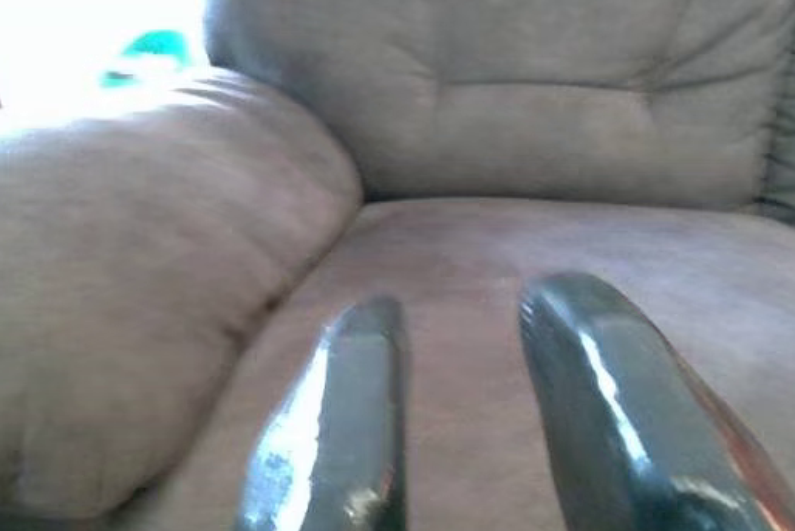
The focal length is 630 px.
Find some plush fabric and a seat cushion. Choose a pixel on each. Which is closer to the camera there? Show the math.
Plush fabric: at (563, 78), depth ~ 64.9 cm
Seat cushion: at (771, 315), depth ~ 41.2 cm
Comparison: 41.2 < 64.9
Closer: seat cushion
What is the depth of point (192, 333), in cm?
35.1
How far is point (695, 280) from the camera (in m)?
0.451
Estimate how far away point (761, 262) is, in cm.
49.1
